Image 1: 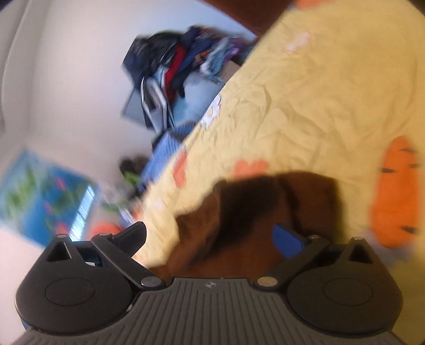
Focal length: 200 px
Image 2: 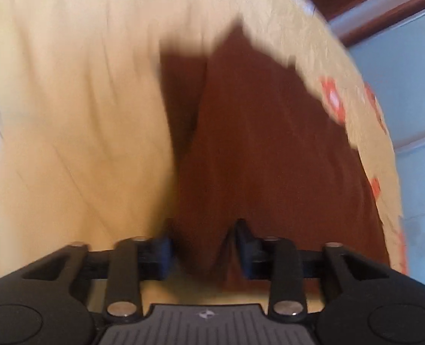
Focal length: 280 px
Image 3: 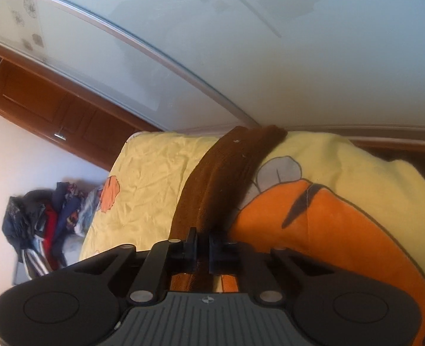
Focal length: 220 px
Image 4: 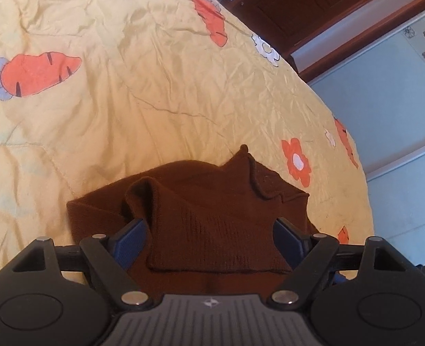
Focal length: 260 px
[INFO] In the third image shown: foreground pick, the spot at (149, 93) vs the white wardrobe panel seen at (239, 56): the white wardrobe panel seen at (239, 56)
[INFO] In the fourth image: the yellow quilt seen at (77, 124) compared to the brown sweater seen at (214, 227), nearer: the yellow quilt
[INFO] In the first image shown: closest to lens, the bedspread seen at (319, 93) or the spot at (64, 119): the bedspread seen at (319, 93)
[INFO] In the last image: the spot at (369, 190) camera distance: 3 feet
